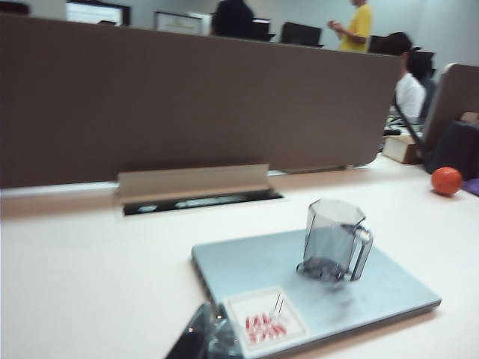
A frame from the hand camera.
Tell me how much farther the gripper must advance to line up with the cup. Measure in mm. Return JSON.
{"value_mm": 316}

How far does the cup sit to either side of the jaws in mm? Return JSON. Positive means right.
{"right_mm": 138}

